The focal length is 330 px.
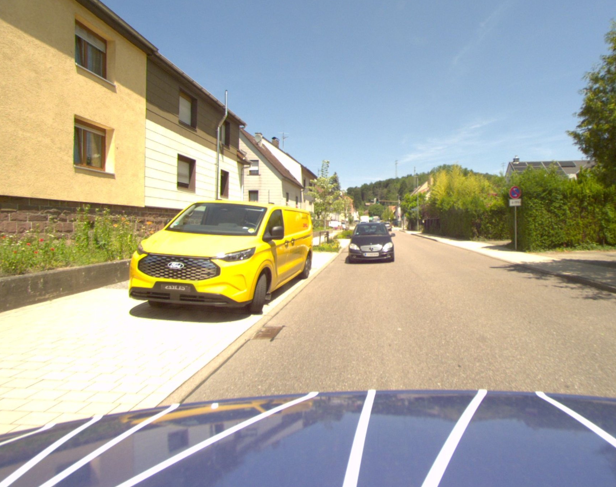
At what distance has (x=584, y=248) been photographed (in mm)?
12039

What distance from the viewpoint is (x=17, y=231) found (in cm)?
922

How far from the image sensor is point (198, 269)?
16.6ft

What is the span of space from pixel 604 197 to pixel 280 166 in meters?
28.4

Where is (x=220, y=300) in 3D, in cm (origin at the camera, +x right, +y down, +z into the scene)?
(-120, 81, 515)

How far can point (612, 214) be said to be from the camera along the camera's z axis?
37.6 ft

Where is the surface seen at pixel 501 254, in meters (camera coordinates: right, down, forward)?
(8.68, 0.54, 13.32)

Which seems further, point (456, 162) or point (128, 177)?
point (456, 162)

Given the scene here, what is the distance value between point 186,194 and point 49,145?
20.2 ft

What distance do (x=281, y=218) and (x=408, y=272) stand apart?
523cm

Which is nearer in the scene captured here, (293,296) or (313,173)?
(293,296)

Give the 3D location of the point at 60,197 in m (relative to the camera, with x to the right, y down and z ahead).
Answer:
(-6.33, -1.26, 10.11)

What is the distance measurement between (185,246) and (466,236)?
20.6 m

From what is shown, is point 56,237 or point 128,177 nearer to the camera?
point 56,237

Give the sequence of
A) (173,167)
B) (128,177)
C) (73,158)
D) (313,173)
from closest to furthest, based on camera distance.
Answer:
(73,158)
(128,177)
(173,167)
(313,173)

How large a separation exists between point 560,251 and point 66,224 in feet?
57.0

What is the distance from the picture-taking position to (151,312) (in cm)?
602

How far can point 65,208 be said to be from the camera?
10330 mm

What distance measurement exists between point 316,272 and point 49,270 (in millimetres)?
6480

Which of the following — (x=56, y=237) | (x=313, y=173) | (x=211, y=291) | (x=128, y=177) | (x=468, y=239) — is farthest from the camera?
(x=313, y=173)

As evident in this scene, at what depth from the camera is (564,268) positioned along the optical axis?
8978mm

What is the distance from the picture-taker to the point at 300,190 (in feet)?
124

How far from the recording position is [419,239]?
27882mm
